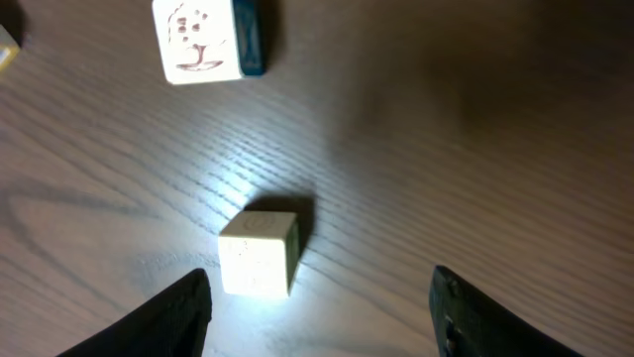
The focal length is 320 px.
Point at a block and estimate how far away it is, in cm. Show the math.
Pixel: (259, 239)
Endpoints: (258, 211), (258, 296)
Size in pixels = 296 - 211 = 85 px
Physical size ~ 3.9 cm
Depth = focal length * physical size / size in pixels = 320 * 3.9 / 85 = 14.7 cm
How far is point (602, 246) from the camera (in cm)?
14.7
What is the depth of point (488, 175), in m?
0.145
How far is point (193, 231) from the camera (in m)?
0.176
